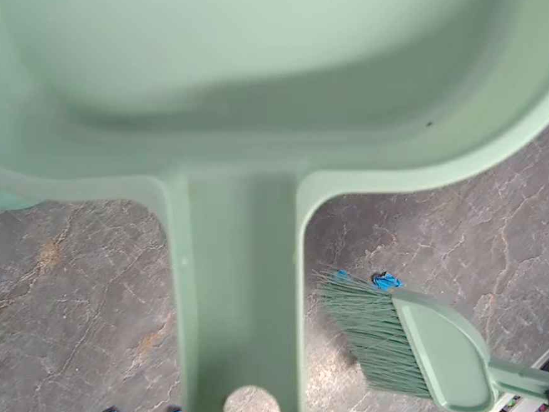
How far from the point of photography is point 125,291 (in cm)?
35.1

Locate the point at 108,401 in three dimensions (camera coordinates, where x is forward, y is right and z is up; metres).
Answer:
(0.342, -0.131, -0.146)

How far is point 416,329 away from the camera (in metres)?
0.284

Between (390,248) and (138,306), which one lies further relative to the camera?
(390,248)

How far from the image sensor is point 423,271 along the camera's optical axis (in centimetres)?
41.9

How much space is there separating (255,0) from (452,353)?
0.262 metres

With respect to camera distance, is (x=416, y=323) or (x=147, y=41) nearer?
(x=147, y=41)

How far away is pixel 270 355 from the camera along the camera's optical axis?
8.8cm

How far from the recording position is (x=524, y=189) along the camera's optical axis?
457 mm

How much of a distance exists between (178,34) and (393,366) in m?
0.298

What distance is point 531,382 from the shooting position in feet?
0.812

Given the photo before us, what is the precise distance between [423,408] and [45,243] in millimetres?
369

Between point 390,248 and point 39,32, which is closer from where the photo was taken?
point 39,32

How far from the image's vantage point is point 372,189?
0.077 m

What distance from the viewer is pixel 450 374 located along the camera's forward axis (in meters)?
0.293

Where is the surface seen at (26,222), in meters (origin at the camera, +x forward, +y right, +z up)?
(0.338, -0.191, -0.012)

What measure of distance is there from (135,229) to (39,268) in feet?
0.247

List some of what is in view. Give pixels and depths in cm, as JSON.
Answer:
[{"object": "empty mint-green dustpan", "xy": [239, 5], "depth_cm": 9.1}]
